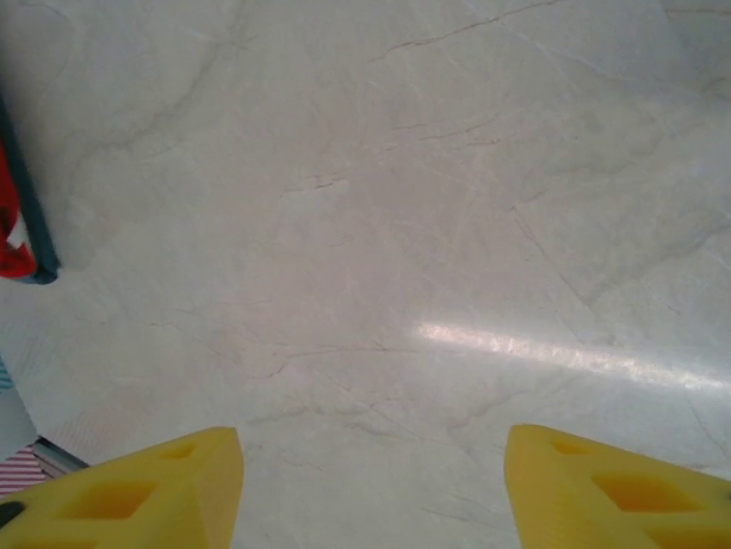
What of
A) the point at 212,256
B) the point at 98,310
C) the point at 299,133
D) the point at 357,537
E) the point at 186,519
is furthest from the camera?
the point at 98,310

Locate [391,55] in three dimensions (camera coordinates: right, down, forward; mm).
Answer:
(9, -77, 164)

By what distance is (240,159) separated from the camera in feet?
0.721

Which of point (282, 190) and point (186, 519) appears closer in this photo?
point (186, 519)

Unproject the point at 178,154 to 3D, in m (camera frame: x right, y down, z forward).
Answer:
(-0.097, -0.062, 0.242)

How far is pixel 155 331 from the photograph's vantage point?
32.6 centimetres

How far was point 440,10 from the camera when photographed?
0.150 metres

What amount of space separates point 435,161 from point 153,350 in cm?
26.4

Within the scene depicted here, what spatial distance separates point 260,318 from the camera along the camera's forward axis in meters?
0.259

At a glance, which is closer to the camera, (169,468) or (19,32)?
(169,468)

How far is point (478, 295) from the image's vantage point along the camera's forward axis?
183 millimetres

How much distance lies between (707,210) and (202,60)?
7.99 inches

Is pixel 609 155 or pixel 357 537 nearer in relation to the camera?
pixel 609 155

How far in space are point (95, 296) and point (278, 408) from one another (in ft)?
0.588

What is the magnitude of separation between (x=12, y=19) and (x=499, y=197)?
0.987 ft

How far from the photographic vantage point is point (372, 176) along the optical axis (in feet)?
0.611

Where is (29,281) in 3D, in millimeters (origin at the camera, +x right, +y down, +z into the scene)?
(-253, 5, 349)

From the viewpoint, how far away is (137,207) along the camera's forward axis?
279mm

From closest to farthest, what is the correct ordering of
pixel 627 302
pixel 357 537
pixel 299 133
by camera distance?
pixel 627 302, pixel 299 133, pixel 357 537

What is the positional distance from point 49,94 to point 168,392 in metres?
0.215

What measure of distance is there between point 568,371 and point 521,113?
9.5cm

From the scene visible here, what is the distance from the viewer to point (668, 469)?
0.228ft

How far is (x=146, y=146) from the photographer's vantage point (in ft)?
0.829
